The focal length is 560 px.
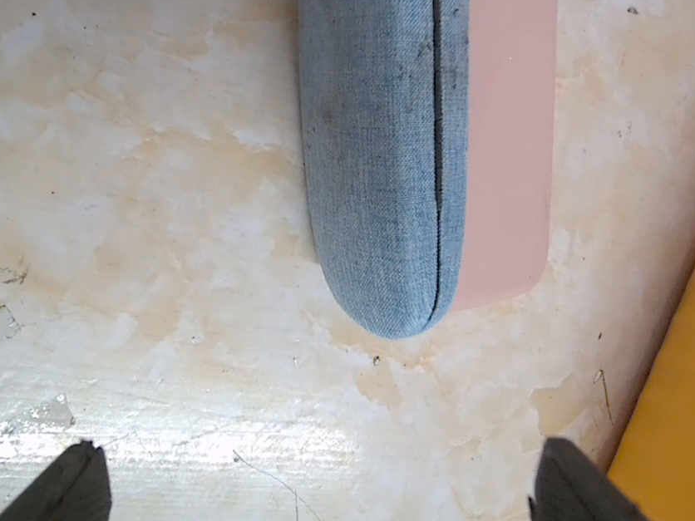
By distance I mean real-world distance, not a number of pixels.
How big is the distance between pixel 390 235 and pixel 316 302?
6.5cm

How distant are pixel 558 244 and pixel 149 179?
0.195 metres

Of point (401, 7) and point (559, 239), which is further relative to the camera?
point (559, 239)

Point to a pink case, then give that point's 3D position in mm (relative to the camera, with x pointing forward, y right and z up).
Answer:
[511, 72], at (201, 60, 65)

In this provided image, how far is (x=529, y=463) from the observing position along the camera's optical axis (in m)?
0.300

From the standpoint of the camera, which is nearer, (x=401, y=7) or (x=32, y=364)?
(x=401, y=7)

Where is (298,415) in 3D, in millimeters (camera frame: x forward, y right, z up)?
(226, -20, -54)

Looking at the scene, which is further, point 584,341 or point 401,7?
point 584,341

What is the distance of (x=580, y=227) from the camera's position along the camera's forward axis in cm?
28.3

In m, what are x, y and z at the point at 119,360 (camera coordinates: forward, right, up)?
(0.186, -0.076, -0.030)

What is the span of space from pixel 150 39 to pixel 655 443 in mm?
297

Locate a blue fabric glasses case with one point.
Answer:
(378, 56)

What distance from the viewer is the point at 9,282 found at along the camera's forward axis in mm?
164

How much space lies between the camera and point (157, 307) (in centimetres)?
18.8

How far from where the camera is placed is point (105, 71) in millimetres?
162

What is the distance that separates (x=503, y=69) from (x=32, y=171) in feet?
0.527

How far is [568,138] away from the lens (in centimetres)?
26.6

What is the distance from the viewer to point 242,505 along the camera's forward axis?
223 millimetres

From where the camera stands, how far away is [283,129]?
0.195 meters
